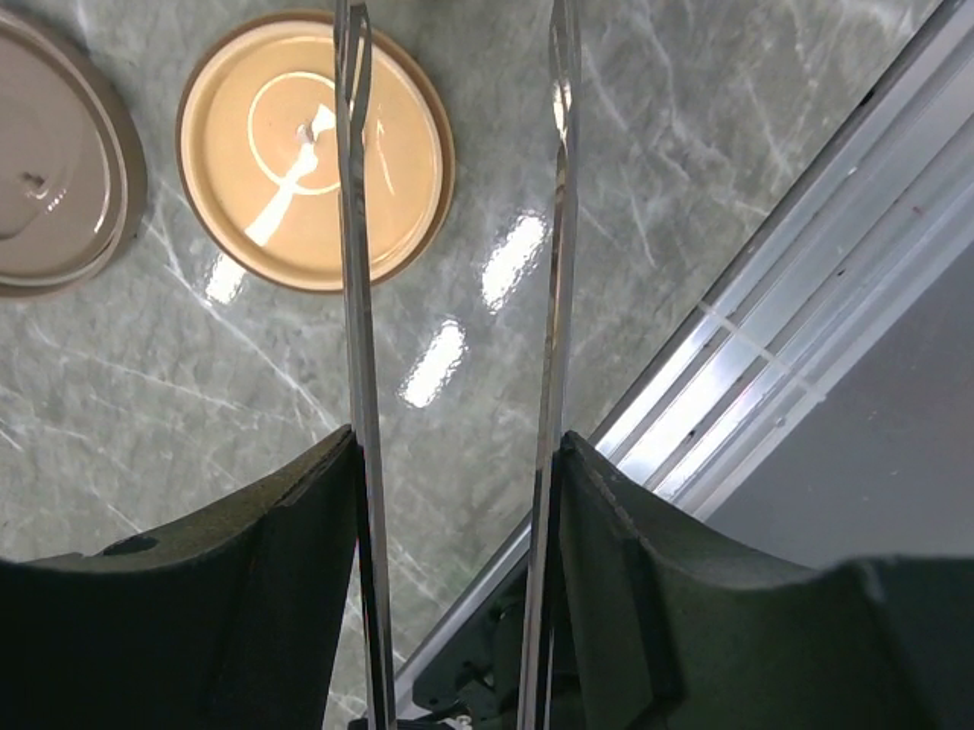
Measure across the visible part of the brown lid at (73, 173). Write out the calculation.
Actual span ≈ 9.8 cm
Edge pixels: (73, 46), (73, 285)
Apparent span = 285 - 46 = 239 px
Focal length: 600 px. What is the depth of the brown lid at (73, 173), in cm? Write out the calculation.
Depth = focal length * actual span / apparent span = 600 * 9.8 / 239 = 24.6 cm
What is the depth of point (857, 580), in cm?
3.5
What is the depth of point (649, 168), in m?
0.269
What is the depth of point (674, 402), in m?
0.320
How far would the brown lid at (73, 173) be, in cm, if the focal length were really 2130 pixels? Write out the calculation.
Depth = focal length * actual span / apparent span = 2130 * 9.8 / 239 = 87.3 cm
